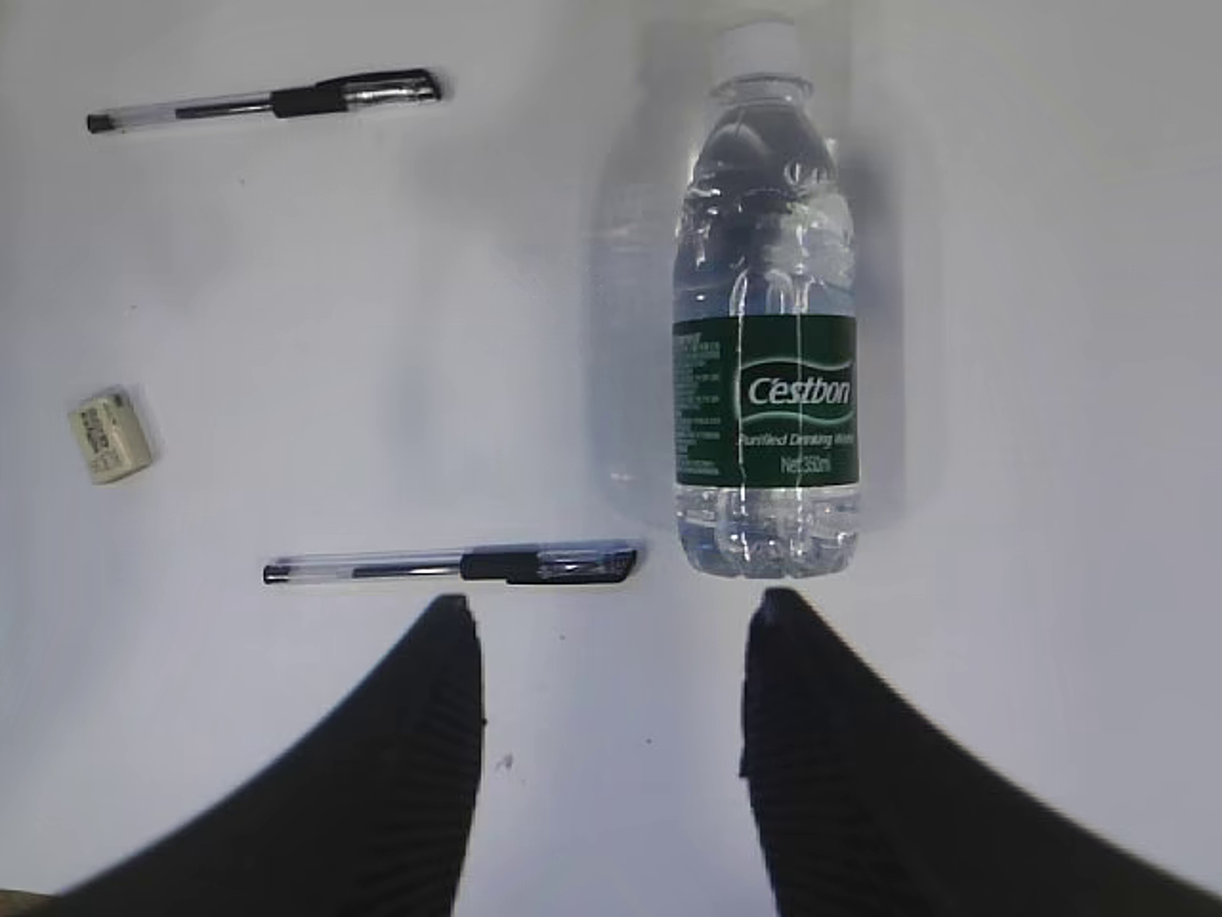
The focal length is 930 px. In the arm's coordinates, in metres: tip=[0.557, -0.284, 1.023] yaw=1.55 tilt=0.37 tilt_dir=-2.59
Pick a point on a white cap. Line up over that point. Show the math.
White cap: at (757, 48)
Going straight down, the gripper lands at: (710, 439)
Error right in the image ≈ 0.011 m
Error up in the image ≈ 0.122 m
Image right, in the arm's axes = (cos(yaw), sin(yaw)) = (cos(1.55), sin(1.55)) = (0.021, 1.000)
Image up, in the arm's axes = (-sin(yaw), cos(yaw)) = (-1.000, 0.021)
Move = error right × image right + error up × image up = 0.011 × (0.021, 1.000) + 0.122 × (-1.000, 0.021) = (-0.122, 0.014) m
New position = tip + move = (0.557, -0.284) + (-0.122, 0.014) = (0.435, -0.270) m
Distance to move = √((-0.122)² + 0.014²) = 0.123 m
Lined up already (within 0.02 m)? 0.123 ≥ 0.02, so no
